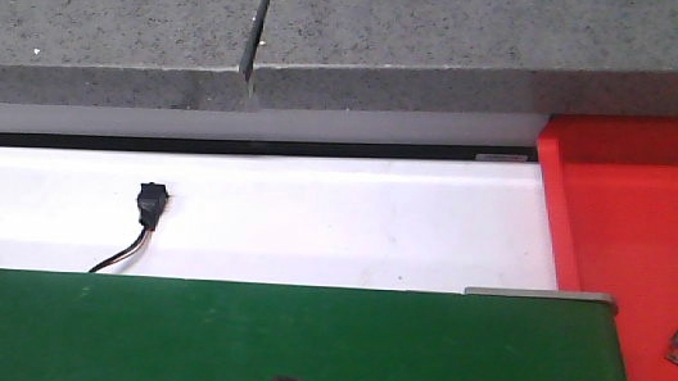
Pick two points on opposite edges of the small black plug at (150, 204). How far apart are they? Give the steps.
Real span ≈ 3.7 cm
Edge pixels: (143, 225), (157, 184)
Apparent span = √((157 − 143)² + (225 − 184)²) = 43 px
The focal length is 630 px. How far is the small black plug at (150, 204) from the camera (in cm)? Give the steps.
Depth = focal length × real span ÷ apparent span = 630 × 3.7 ÷ 43 = 54.2 cm
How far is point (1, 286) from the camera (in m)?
0.393
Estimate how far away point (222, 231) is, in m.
0.493
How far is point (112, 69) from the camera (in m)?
0.476
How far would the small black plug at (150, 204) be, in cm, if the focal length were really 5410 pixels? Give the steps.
Depth = focal length × real span ÷ apparent span = 5410 × 3.7 ÷ 43 = 465.5 cm
